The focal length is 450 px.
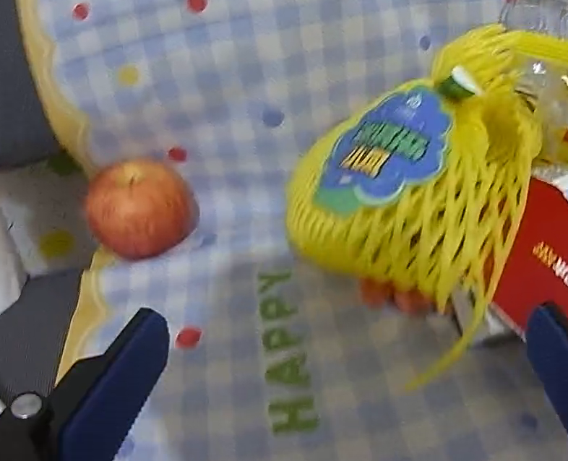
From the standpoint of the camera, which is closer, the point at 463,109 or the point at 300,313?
the point at 463,109

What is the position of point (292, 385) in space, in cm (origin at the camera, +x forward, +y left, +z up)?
(21.6, -0.3, -7.8)

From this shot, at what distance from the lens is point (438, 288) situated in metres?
0.143

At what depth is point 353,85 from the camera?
12.33 inches

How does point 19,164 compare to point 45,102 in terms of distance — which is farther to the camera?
point 19,164

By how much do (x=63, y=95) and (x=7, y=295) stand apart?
15.9cm

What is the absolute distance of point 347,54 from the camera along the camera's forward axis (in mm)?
296

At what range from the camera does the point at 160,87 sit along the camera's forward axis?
292 millimetres

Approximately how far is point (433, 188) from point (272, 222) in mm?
187

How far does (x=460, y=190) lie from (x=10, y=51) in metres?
0.307

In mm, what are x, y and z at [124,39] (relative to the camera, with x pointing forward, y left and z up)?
(268, 112, 125)

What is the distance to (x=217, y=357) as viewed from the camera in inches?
9.52

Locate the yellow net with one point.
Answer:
(413, 201)

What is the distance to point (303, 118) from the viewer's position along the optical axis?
0.320m

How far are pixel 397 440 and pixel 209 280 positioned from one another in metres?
0.162

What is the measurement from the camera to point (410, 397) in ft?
0.627

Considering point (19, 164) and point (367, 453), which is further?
point (19, 164)

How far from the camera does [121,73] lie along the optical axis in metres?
0.281
